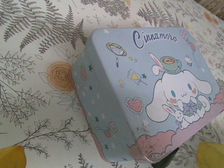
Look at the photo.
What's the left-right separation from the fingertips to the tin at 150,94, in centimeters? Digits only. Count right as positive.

3.9

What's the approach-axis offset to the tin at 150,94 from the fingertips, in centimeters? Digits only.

7.6

